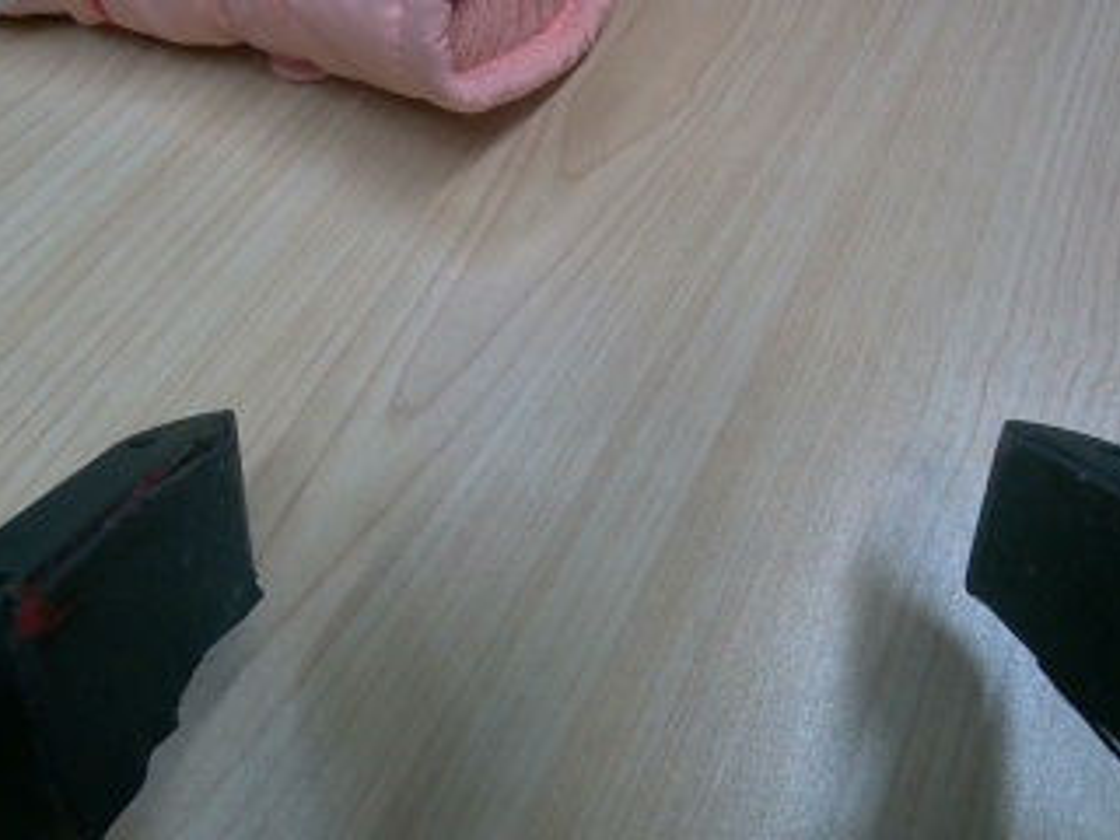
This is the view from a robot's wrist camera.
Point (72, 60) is 0 cm above the tabletop.
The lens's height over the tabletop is 11 cm.
